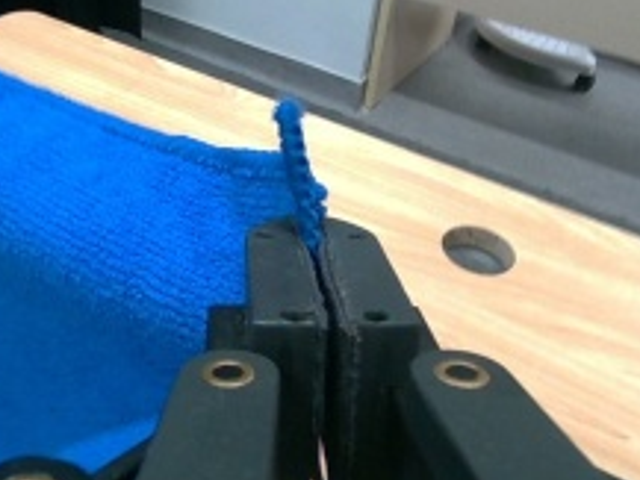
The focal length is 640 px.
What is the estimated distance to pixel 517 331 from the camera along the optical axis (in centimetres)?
40.5

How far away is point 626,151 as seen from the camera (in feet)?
5.550

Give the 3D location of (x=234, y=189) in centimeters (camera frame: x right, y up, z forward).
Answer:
(-1.7, 1.0, 12.5)

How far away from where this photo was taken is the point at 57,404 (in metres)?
0.164

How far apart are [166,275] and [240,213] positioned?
1.9 centimetres

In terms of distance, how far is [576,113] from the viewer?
1813 mm

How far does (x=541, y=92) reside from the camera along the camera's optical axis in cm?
189.2

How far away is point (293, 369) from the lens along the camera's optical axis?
0.078m

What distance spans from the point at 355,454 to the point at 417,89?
183.7cm

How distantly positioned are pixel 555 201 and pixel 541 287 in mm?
1158

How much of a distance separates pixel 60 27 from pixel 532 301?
20.98 inches

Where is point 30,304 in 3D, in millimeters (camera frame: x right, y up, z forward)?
(-74, -17, 158)

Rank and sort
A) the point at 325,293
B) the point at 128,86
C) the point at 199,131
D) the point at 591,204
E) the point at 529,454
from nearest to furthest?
1. the point at 529,454
2. the point at 325,293
3. the point at 199,131
4. the point at 128,86
5. the point at 591,204

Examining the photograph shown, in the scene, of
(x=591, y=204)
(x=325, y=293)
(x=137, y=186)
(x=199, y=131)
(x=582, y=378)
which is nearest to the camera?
(x=325, y=293)

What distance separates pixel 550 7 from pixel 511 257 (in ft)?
3.775

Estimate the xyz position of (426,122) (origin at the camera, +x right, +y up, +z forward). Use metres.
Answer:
(0.271, 0.308, 1.707)

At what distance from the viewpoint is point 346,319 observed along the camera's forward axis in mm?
81

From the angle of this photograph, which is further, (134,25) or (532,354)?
(134,25)

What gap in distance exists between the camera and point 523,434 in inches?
2.42

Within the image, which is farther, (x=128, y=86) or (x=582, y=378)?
(x=128, y=86)

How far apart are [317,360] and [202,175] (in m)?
0.065

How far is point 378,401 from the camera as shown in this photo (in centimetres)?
7.8

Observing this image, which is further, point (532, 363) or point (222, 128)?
point (222, 128)
